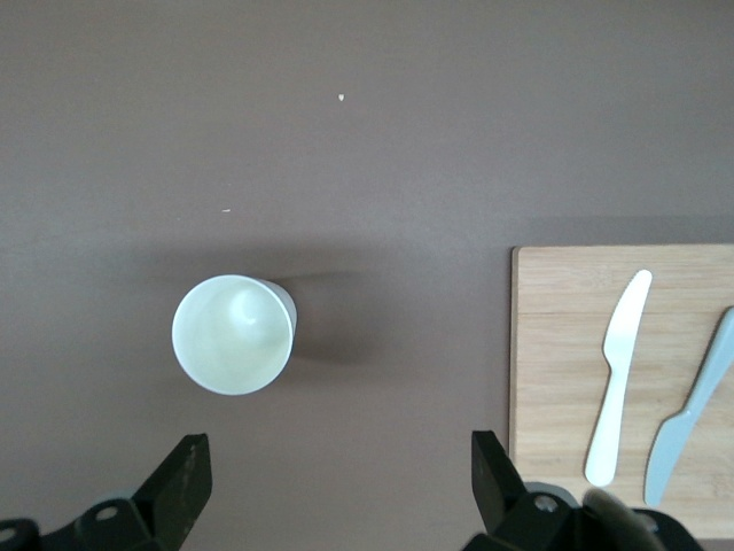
Q1. Does the white knife at (617, 379) lie on the left-hand or right-hand side of the gripper?
A1. right

Q2. Along the viewing direction, how far away is the white knife at (617, 379)? (Unit: cm) Leave out the unit.
A2. 34.5

Q3. Is the grey knife at (692, 408) leftwards compared to the claw?
A3. no

